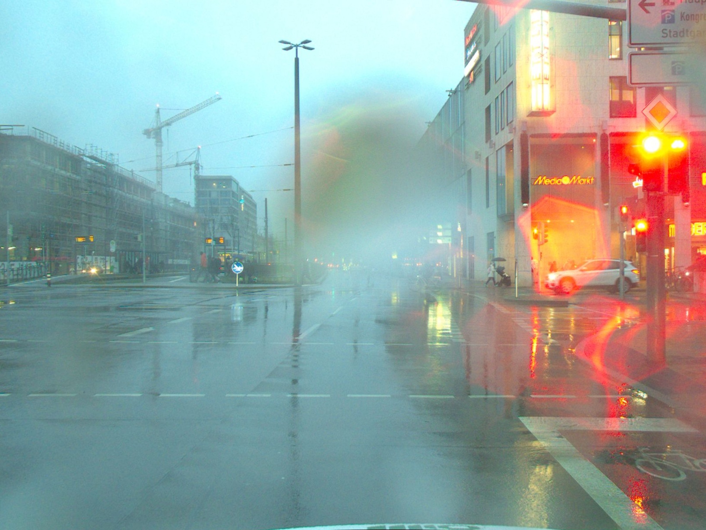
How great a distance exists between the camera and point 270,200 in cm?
3973

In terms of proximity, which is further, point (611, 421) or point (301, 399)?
point (301, 399)

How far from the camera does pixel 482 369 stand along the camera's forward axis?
5539cm

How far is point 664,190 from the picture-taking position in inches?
1879

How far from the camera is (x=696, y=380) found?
888 cm

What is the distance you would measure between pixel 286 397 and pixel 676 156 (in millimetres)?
43292

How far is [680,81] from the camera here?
10363 millimetres

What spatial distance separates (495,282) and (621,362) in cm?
4603

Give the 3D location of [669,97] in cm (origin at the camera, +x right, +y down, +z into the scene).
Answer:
(476, -240, 1051)

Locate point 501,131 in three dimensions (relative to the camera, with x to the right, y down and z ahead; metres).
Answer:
(10.36, -8.83, 49.10)

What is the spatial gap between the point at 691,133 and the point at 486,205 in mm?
15356

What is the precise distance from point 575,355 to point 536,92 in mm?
4067

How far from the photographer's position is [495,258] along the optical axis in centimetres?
4667

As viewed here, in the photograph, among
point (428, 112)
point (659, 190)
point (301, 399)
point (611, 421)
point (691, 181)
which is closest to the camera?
point (611, 421)

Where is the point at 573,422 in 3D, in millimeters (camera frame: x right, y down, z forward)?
(2133, 1451, 6820)

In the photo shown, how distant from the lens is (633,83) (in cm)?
1045

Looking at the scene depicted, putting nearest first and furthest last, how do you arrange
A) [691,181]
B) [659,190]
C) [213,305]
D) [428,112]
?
[213,305]
[691,181]
[659,190]
[428,112]

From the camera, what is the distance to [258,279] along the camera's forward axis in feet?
154

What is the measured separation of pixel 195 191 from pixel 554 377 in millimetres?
32283

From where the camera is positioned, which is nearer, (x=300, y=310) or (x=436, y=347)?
(x=300, y=310)

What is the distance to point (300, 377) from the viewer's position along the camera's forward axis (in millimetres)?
9298

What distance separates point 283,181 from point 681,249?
2538 cm

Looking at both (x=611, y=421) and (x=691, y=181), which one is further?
(x=691, y=181)
